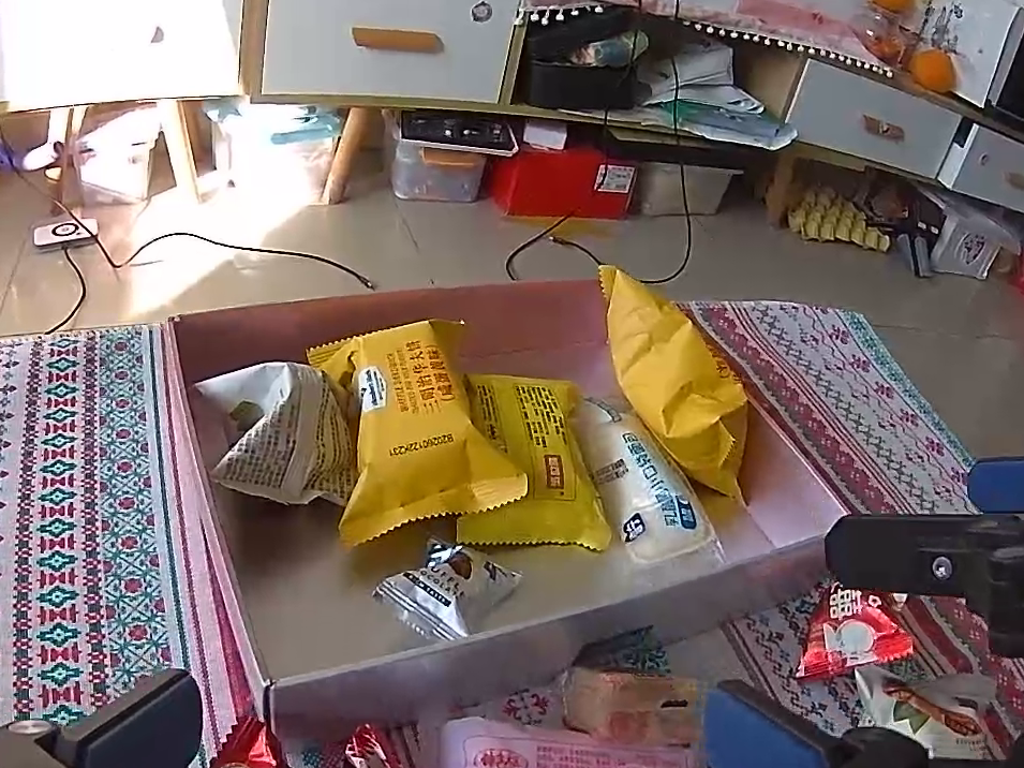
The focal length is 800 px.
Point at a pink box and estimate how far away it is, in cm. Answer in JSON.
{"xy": [314, 589], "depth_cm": 30.2}
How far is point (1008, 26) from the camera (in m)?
1.124
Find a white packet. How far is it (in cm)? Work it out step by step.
Position in the image: (296, 454)
Edges: (268, 363), (290, 503)
Apparent size = sqrt((290 - 268)^2 + (503 - 363)^2) = 142 px
True size ≈ 5.8 cm
Depth = focal length * true size / apparent size = 800 * 5.8 / 142 = 32.7 cm
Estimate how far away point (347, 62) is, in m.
1.018
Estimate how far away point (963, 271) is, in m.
1.584
